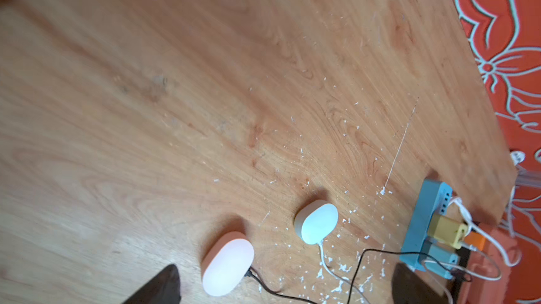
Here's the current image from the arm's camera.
Tell me which way, left or right, the TCP should go for the yellow adapter seen at x=447, y=230. right
How far from the camera would you say the yellow adapter seen at x=447, y=230 is? I need it in mm. about 355 millimetres
